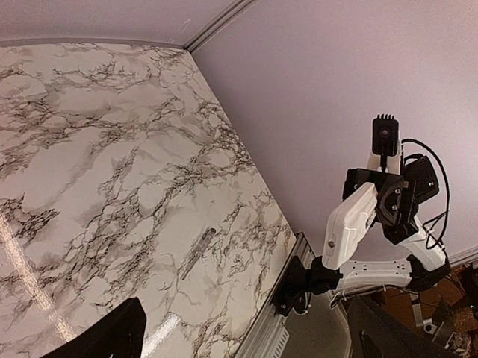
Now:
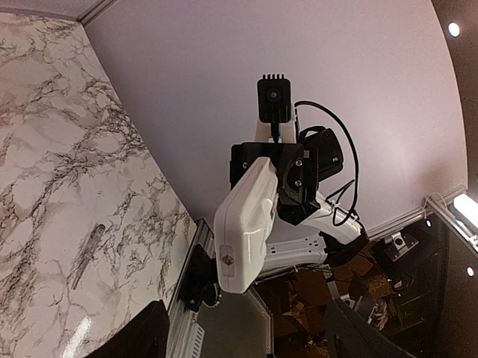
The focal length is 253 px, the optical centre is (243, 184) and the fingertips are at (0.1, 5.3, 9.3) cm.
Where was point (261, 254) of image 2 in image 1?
[352, 244]
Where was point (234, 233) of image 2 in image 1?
[339, 226]
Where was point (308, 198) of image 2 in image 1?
[402, 221]
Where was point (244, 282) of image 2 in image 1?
[338, 261]
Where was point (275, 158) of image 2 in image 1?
[379, 184]
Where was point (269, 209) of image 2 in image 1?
[365, 220]
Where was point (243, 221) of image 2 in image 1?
[345, 220]
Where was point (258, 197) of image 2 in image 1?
[359, 209]
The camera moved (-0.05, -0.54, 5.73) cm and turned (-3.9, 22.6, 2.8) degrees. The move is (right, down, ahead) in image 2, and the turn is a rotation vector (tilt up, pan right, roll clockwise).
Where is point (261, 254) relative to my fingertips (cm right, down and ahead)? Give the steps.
Same point in image 1: (352, 244)
Lens distortion: too large to triangulate
Estimated depth ≈ 12.8 cm
Right of the camera ≈ 0.9 cm
Down from the camera ≈ 3.7 cm
Offset = (right, down, depth) − fingertips = (0.9, 3.7, 12.8) − (0.1, 5.3, 9.3) = (0.8, -1.6, 3.5) cm
Would closing now pinch that exact spot? no
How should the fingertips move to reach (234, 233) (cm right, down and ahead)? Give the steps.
Same point in image 1: (339, 226)
Lens distortion: too large to triangulate
Estimated depth ≈ 10.8 cm
Right of the camera = (x − centre x) × depth ÷ focal length = (234 − 243) × 10.8 ÷ 253 = -0.4 cm
Down from the camera = (y − centre y) × depth ÷ focal length = (233 − 184) × 10.8 ÷ 253 = 2.1 cm
Offset = (right, down, depth) − fingertips = (-0.4, 2.1, 10.8) − (0.1, 5.3, 9.3) = (-0.5, -3.2, 1.5) cm
Would closing now pinch that exact spot? no
